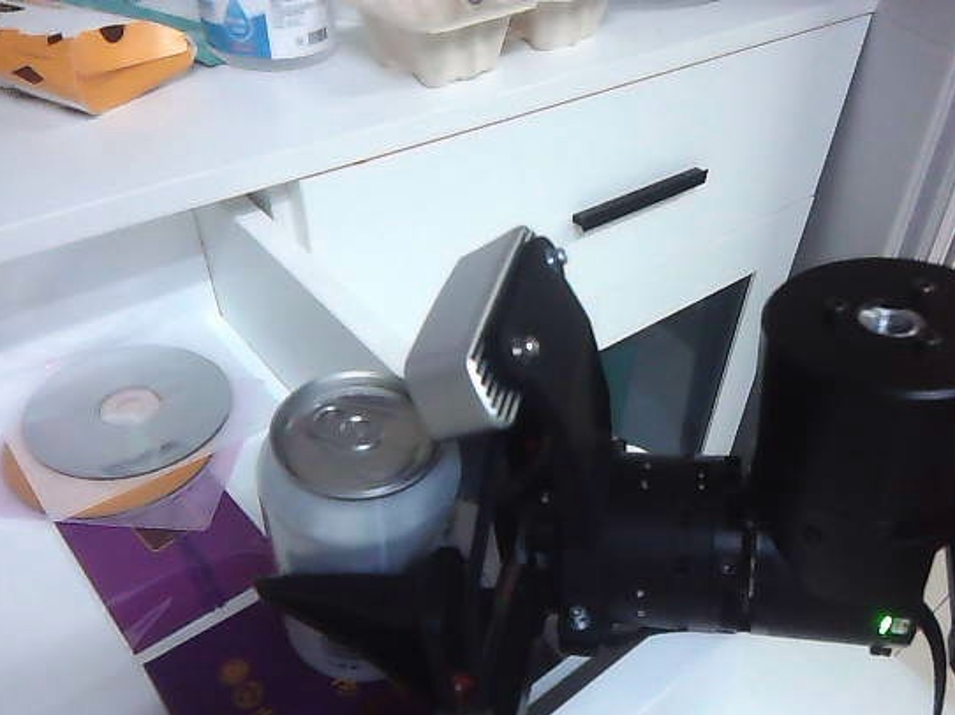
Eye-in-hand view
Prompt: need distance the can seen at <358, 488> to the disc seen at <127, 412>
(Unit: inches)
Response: About 12.8 in.

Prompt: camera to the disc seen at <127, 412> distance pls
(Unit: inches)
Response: About 19.6 in.

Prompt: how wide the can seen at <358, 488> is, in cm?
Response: About 6.3 cm.

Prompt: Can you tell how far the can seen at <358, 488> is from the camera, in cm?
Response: About 24.2 cm.

